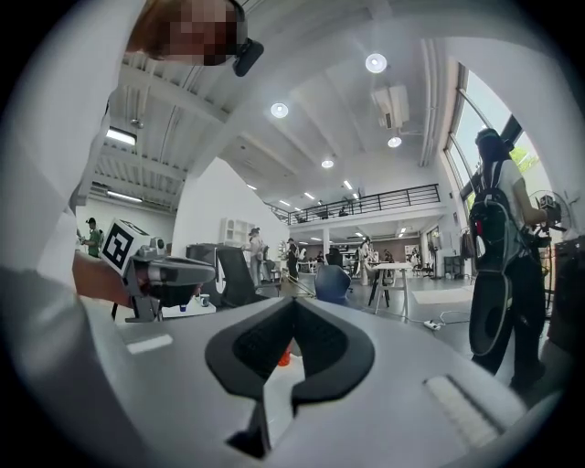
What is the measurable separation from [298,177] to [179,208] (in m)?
6.950

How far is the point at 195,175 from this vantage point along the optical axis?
2.211 meters

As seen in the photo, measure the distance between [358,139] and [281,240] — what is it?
5.521 metres

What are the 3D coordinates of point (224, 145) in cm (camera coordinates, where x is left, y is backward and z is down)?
(97.9, -157.7, -114.4)

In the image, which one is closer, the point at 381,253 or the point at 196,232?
the point at 196,232

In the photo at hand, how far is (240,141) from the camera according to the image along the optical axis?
5.430 meters

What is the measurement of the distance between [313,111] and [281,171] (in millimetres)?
3933

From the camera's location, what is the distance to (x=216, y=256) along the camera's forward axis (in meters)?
2.031

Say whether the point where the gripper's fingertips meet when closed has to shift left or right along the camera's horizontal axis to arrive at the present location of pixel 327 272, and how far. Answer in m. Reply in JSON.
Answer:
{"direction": "right", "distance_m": 0.380}

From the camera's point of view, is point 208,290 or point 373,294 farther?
point 373,294

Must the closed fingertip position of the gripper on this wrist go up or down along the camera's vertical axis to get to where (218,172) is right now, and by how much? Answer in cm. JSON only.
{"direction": "up", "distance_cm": 168.1}

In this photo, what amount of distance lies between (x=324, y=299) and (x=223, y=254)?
3.818 feet

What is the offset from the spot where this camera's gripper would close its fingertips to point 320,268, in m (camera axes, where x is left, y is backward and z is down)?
(-0.292, -1.472, 0.405)

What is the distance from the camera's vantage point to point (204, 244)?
1978 mm

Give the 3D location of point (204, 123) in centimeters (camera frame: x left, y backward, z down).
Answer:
(125.1, -138.1, -144.0)

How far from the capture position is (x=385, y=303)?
2.140m

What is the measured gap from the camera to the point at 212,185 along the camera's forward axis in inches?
127.55

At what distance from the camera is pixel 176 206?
3.694 meters

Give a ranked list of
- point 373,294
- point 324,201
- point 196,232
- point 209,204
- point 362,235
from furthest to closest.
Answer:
point 324,201
point 362,235
point 209,204
point 196,232
point 373,294

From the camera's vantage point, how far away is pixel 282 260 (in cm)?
499.6

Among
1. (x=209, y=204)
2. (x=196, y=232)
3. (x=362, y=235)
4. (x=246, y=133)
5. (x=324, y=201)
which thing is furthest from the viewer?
(x=324, y=201)

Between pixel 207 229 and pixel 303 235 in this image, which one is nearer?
pixel 207 229

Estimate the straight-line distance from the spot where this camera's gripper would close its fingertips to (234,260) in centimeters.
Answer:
114.9

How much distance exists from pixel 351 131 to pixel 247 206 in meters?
5.126

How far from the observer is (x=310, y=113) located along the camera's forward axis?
4.198m

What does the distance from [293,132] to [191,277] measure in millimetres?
6504

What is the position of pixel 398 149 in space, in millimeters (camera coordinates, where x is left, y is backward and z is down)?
(-4597, -4781, -3597)
